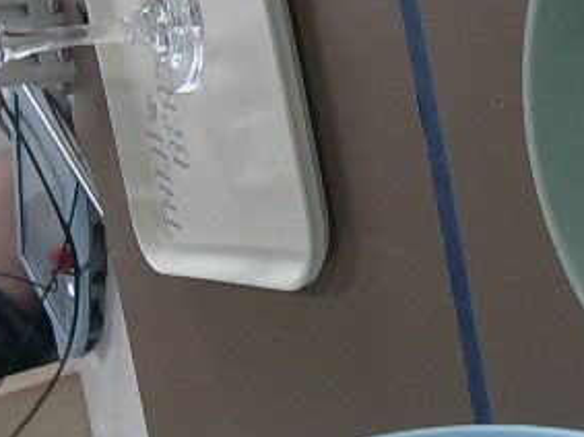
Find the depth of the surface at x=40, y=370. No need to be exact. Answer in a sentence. The depth is 1.33 metres.
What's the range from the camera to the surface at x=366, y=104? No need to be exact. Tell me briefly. 0.36 metres.
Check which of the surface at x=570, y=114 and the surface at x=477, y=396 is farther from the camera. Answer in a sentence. I'd go with the surface at x=477, y=396.
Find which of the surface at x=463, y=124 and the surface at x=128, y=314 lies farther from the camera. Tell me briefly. Looks like the surface at x=128, y=314.
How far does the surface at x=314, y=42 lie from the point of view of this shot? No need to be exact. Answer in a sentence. It's about 0.39 metres away.
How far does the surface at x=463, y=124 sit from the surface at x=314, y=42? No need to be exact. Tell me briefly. Roughly 0.10 metres.
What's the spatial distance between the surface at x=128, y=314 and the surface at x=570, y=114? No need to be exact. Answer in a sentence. My estimate is 0.52 metres.
